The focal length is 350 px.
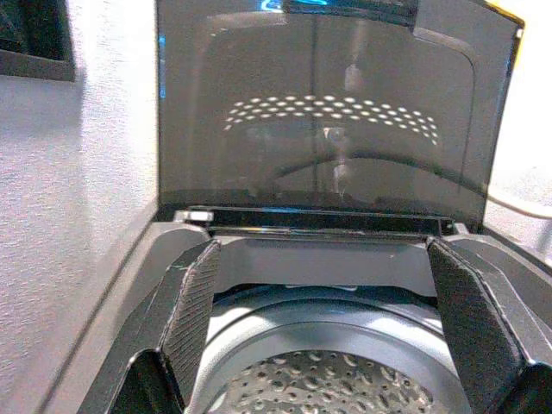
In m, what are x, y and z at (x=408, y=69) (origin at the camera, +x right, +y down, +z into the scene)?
(0.153, -0.162, 0.417)

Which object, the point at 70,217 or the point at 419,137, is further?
the point at 70,217

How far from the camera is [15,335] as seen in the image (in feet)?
1.299

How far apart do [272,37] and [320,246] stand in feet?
0.825

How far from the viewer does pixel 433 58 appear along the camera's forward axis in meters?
0.416

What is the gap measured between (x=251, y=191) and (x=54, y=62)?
0.958 feet

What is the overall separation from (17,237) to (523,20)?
642mm

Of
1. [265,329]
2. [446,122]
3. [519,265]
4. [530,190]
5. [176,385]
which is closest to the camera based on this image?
[176,385]

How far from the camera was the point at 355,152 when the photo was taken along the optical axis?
44.7 centimetres

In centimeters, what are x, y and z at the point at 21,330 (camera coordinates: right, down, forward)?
(-29.9, 14.5, 40.4)

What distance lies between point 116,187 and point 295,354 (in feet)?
1.278

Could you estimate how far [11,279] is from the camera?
385mm

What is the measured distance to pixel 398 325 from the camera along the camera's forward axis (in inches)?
19.68

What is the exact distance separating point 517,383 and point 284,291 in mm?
454

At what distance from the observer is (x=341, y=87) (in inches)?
16.41

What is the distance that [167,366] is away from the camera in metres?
0.069

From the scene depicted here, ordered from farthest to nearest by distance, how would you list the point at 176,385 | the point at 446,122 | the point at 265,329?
1. the point at 265,329
2. the point at 446,122
3. the point at 176,385

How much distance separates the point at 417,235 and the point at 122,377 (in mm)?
448

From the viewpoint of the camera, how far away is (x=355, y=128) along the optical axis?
43.7 cm

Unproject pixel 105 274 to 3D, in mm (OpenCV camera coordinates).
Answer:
(-144, 57, 289)

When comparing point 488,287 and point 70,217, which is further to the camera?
point 70,217

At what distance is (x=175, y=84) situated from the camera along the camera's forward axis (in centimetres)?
39.0

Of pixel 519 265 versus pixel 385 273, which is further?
pixel 385 273
